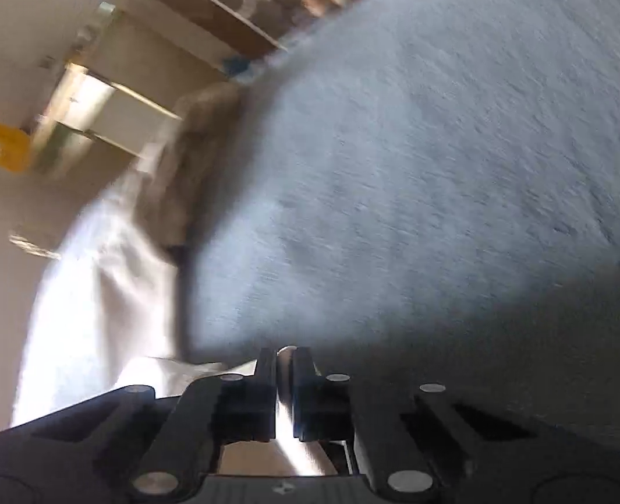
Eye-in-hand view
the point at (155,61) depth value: 117.6 cm
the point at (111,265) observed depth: 41.0 cm
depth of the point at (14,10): 110.3 cm
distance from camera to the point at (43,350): 72.0 cm
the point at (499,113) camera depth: 21.4 cm
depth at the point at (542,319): 16.2 cm
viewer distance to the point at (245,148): 40.1 cm
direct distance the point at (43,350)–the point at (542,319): 84.7 cm
